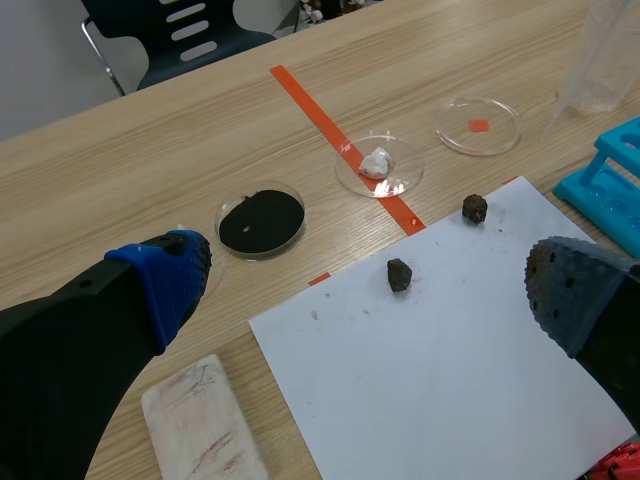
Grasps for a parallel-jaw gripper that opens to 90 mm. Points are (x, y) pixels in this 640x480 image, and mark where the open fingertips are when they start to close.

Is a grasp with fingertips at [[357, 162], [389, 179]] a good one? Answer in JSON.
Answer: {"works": true}

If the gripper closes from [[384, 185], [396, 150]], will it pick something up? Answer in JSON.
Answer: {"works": false, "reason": "slips"}

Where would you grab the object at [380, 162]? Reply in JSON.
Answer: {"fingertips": [[357, 158], [398, 173]]}

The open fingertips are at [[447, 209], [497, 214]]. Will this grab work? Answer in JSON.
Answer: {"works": true}

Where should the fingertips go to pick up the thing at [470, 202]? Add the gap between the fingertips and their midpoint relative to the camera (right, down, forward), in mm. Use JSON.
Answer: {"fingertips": [[450, 205], [496, 220]], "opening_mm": 44, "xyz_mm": [141, -33, 370]}

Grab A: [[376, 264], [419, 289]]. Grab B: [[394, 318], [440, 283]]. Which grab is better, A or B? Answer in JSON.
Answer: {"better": "A", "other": "misses"}

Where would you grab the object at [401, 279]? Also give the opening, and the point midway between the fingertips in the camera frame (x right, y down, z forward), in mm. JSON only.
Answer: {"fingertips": [[373, 273], [423, 282]], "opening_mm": 43, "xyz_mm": [64, 26, 338]}

